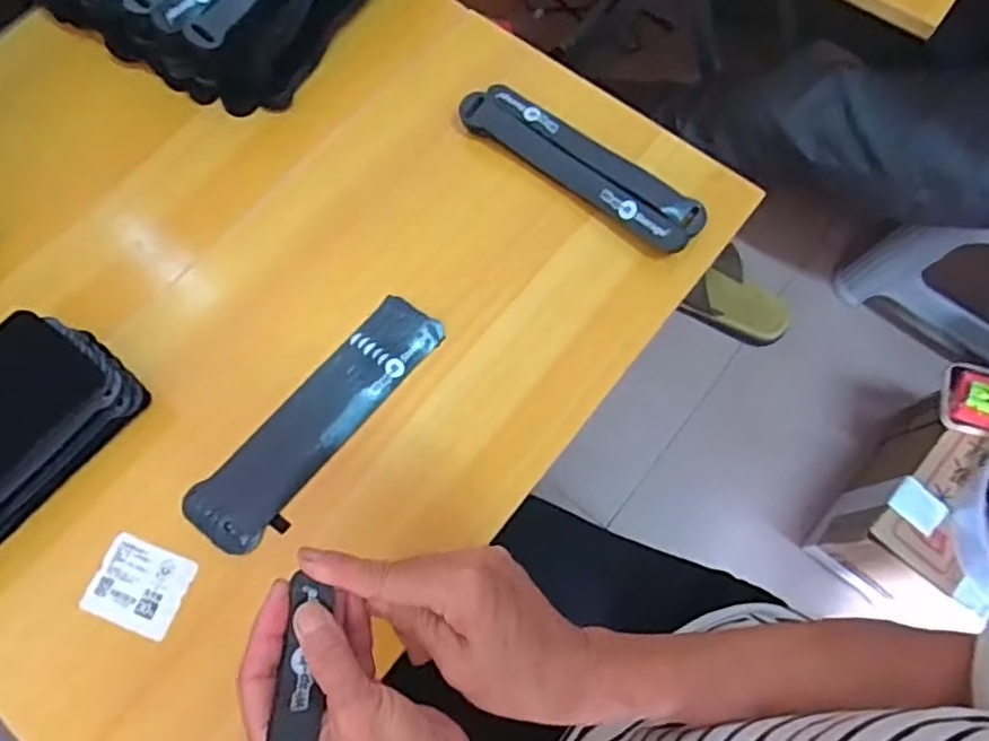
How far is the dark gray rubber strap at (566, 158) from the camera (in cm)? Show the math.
Edge pixels: (463, 97), (694, 236)
Physical size ~ 20.2 cm
Apparent size = sqrt((694 - 463)**2 + (236 - 97)**2) = 270 px
Focal length ~ 660 px
Distance = focal length * physical size / apparent size = 660 * 20.2 / 270 = 49.4 cm
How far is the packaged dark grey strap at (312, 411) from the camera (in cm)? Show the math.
Edge pixels: (209, 540), (438, 320)
Physical size ~ 21.4 cm
Apparent size = sqrt((438 - 209)**2 + (540 - 320)**2) = 318 px
Distance = focal length * physical size / apparent size = 660 * 21.4 / 318 = 44.4 cm
